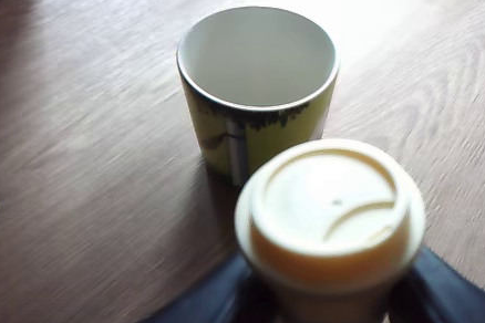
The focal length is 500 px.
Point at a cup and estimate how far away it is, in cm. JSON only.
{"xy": [331, 219], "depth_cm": 9.1}
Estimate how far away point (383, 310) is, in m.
0.102
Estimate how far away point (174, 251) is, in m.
0.266
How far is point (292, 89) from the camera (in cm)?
31.2
